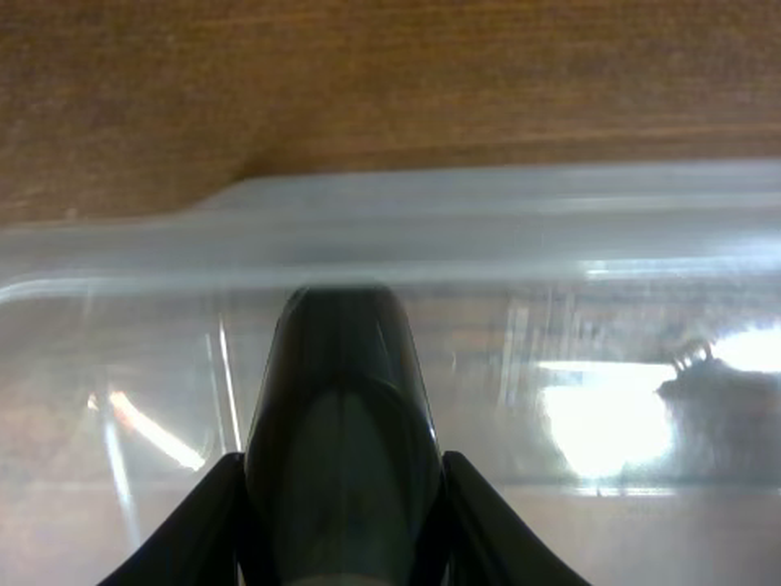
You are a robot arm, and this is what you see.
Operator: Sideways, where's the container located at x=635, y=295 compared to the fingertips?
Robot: 3.4 inches to the right, more or less.
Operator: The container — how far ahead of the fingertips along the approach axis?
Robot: Around 2.8 inches to go.
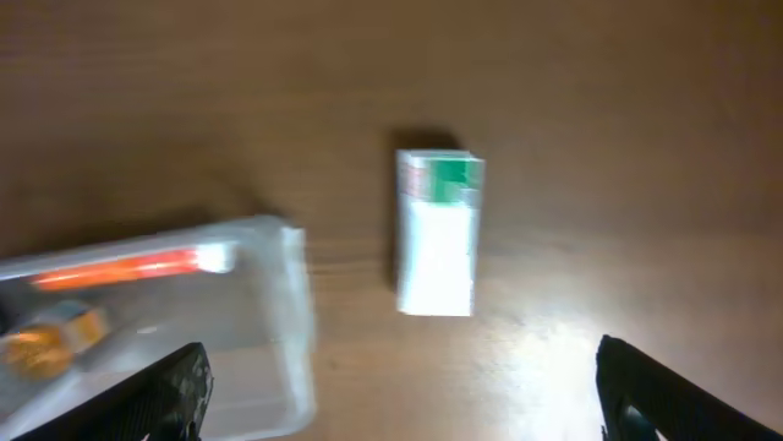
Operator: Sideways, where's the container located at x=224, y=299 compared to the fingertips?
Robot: 5.4 inches to the left, more or less.
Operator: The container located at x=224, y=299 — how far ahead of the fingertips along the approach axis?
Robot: Around 7.8 inches to go.
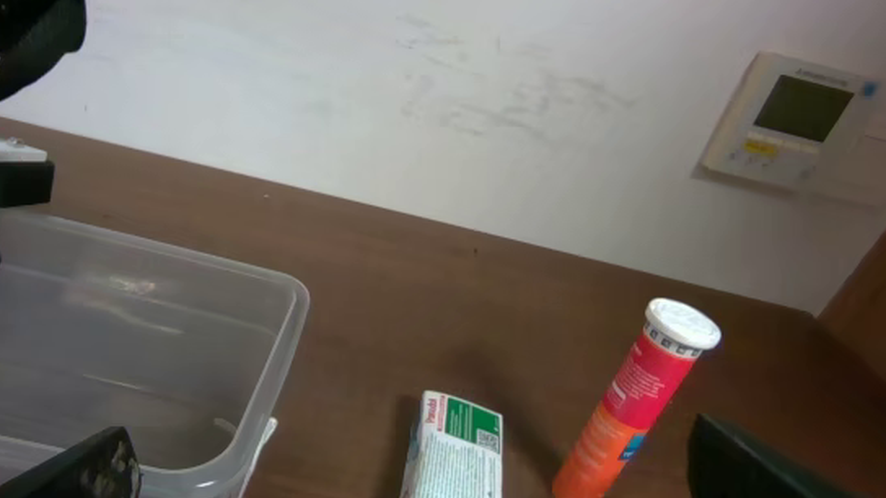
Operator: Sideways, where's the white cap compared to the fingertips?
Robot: 5.4 inches to the right, more or less.
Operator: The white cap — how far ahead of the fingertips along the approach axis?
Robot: Around 5.7 inches to go.
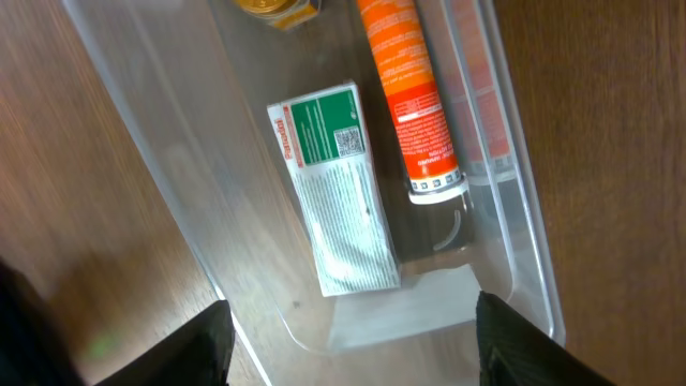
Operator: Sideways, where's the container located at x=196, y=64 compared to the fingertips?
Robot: 3.6 inches to the left, more or less.
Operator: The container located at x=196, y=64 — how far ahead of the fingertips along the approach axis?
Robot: Around 6.4 inches to go.
